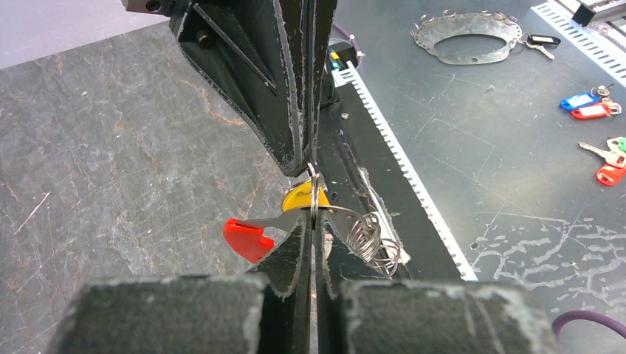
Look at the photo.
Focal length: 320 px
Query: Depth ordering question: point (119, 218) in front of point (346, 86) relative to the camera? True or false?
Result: true
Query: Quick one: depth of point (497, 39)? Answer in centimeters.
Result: Close to 52.4 cm.
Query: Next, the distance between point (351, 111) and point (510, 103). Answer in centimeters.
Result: It comes to 23.0 cm.
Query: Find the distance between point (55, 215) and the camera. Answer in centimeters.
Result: I'd estimate 44.3 cm.
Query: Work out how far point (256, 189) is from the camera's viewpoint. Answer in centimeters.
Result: Looks like 43.2 cm.
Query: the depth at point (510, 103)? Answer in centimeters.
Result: It's about 45.7 cm away.
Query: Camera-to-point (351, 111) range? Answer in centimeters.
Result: I'd estimate 47.7 cm.
